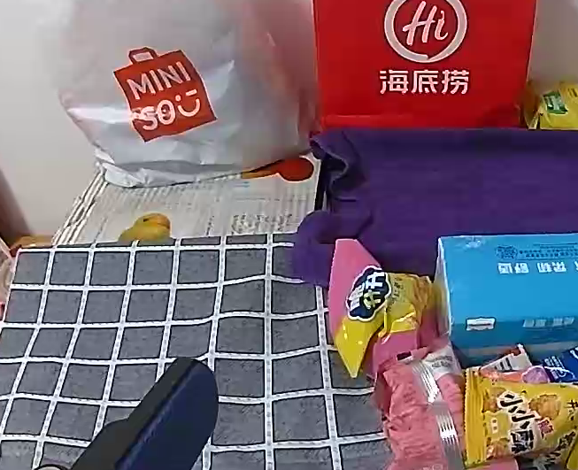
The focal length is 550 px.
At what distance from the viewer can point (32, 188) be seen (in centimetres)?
82.8

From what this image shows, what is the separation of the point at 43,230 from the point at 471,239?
0.754 metres

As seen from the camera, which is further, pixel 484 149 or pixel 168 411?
pixel 484 149

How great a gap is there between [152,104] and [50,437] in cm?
33.7

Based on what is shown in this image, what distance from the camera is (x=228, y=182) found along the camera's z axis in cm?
59.3

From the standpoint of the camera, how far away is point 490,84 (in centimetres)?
53.4

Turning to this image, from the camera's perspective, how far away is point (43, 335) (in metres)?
0.440

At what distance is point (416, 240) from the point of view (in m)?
0.476

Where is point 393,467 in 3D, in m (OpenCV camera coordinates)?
(0.054, 0.135, 0.292)

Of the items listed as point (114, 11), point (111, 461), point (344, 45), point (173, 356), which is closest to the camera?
point (111, 461)

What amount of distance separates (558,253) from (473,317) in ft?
0.290

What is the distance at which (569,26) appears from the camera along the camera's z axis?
0.585 m

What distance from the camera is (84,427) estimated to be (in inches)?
14.26

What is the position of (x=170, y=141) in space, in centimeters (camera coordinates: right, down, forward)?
(-13.0, -9.6, 56.9)

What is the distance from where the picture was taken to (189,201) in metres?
0.576

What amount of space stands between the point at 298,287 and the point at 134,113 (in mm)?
263

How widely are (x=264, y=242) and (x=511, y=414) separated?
0.279 m

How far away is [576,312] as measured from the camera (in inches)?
12.65

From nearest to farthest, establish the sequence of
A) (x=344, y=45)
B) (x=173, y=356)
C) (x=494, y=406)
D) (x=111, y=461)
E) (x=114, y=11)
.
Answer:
(x=111, y=461) < (x=494, y=406) < (x=173, y=356) < (x=114, y=11) < (x=344, y=45)

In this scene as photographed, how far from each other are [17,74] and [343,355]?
63.9 centimetres

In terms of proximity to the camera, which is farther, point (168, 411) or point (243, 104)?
point (243, 104)

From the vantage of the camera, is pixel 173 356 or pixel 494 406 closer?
pixel 494 406

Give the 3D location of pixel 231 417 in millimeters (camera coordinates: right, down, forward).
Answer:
(-44, 124, 362)
